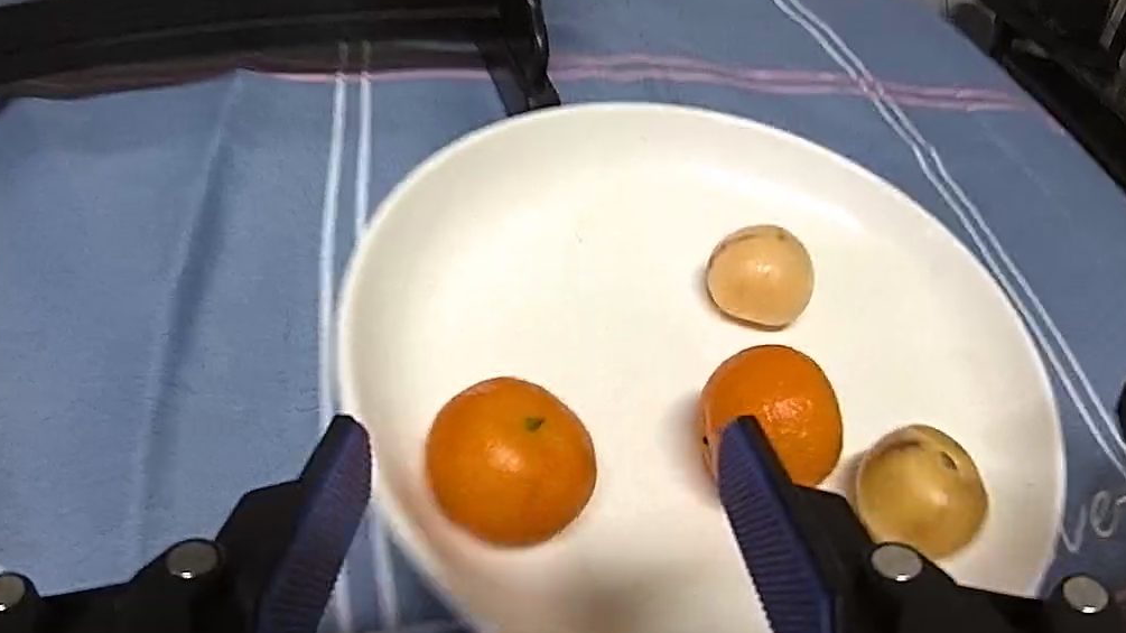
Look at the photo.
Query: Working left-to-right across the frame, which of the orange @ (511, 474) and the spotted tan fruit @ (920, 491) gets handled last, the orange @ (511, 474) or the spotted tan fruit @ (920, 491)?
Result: The spotted tan fruit.
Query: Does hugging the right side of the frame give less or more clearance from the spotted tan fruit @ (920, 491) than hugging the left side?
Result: Less.
